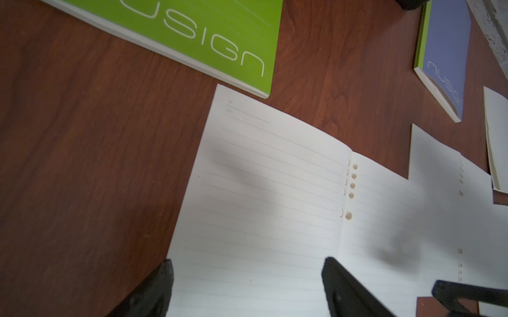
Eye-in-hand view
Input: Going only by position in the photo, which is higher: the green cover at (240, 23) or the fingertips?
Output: the green cover at (240, 23)
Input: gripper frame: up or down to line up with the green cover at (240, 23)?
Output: up
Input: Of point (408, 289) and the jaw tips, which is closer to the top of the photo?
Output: the jaw tips
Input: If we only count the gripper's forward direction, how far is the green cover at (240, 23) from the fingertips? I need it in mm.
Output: 105
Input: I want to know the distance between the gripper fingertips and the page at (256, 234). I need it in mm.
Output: 40
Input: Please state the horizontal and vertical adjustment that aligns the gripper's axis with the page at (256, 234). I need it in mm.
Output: right by 4, down by 20
